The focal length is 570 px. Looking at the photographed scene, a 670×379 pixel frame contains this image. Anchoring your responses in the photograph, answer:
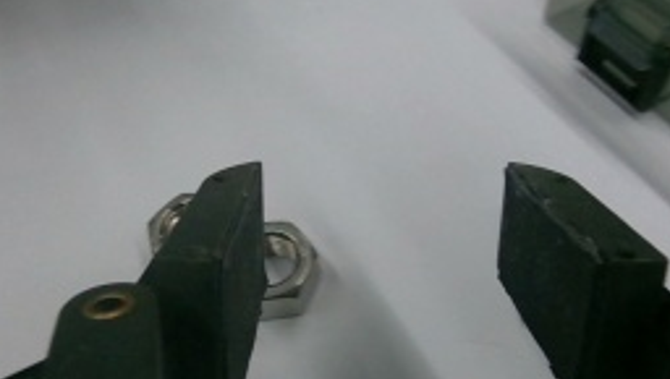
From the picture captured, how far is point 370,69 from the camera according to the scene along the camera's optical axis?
189 mm

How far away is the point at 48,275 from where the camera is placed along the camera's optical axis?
15.3 centimetres

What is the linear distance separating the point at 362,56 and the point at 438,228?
70mm

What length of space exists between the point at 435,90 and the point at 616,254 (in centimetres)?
12.0

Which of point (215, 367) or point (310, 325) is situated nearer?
point (215, 367)

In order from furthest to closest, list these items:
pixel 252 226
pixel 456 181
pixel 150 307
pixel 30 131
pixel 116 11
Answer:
pixel 116 11 → pixel 30 131 → pixel 456 181 → pixel 252 226 → pixel 150 307

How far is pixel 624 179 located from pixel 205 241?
129mm

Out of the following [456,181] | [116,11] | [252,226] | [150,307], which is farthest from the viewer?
[116,11]

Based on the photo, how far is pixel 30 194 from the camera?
168 millimetres

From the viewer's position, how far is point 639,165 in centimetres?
16.1

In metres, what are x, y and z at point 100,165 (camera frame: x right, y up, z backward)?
(-0.071, 0.007, -0.173)

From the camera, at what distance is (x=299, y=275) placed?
0.135m

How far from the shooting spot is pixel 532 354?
0.439 ft

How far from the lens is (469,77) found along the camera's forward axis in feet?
0.603

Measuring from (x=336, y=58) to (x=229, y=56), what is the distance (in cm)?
3.7

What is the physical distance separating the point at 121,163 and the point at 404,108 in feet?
0.290

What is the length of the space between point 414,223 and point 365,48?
71mm

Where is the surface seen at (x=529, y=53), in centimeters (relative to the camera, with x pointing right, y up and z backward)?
(6.5, 4.6, -18.8)

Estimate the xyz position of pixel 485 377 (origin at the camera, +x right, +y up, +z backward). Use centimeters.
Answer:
(3.5, -4.3, -13.1)

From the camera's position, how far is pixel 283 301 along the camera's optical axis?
137mm

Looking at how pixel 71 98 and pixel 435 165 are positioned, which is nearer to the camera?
pixel 435 165

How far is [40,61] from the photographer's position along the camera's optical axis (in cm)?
20.0

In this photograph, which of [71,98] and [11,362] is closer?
[11,362]
